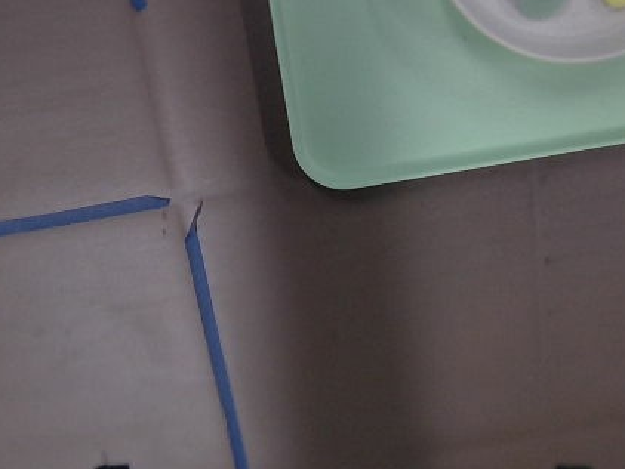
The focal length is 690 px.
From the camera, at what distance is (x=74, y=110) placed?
441 mm

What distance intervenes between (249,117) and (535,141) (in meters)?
0.19

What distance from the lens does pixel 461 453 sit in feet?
1.78

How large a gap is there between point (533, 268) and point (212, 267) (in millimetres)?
229

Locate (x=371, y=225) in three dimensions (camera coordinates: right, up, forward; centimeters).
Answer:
(4.0, 0.6, 48.3)

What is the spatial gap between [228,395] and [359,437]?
0.350 ft

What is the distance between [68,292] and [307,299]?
16.7 centimetres

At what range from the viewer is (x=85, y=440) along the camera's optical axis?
1.674 ft

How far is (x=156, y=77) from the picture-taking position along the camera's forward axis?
0.44 m

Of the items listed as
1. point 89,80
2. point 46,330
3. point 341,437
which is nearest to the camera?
point 89,80

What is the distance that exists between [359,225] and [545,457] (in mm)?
248

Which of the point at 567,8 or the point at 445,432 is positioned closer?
the point at 567,8

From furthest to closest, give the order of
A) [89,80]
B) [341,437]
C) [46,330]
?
[341,437], [46,330], [89,80]

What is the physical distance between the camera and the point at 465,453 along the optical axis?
1.782 ft

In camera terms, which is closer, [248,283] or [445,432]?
[248,283]

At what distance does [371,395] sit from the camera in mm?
522

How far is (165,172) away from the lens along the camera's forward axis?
18.04 inches

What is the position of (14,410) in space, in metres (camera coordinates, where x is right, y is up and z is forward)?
(-0.220, -0.130, 0.498)

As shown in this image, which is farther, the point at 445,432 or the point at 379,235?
the point at 445,432

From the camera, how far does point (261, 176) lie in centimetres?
46.6

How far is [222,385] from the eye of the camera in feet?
1.67

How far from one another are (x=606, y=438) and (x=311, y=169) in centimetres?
32.1

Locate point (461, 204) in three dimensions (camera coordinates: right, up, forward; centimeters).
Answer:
(10.2, 2.0, 48.5)
